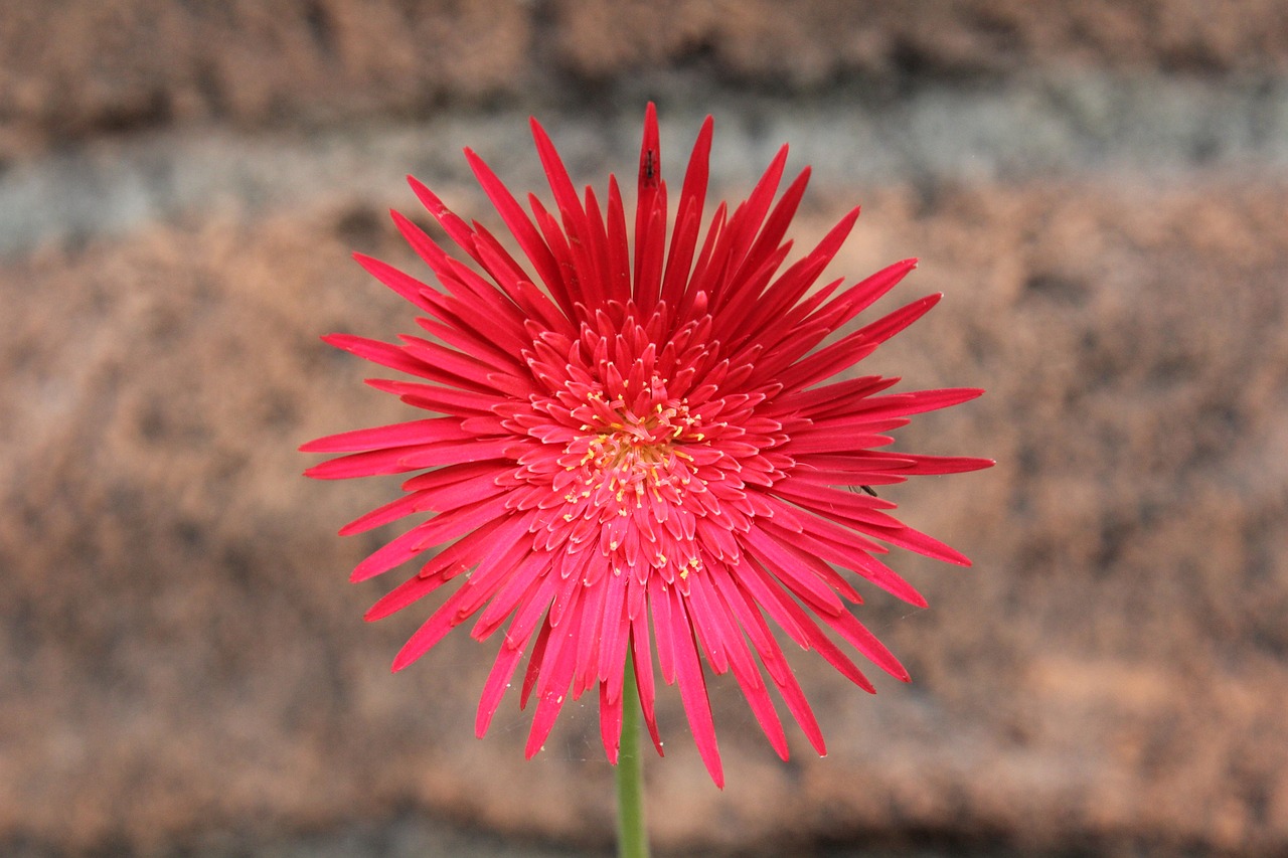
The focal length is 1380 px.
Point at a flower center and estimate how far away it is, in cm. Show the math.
Position in the image: (638, 454)
Endpoints: (578, 463), (699, 439)
Size in pixels = sqrt((699 - 578)**2 + (463 - 439)**2) = 123 px
True size ~ 1.7 cm
Depth = focal length * true size / size in pixels = 1380 * 1.7 / 123 = 19.1 cm
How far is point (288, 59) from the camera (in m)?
0.24
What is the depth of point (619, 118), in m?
0.24
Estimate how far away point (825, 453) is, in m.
0.17
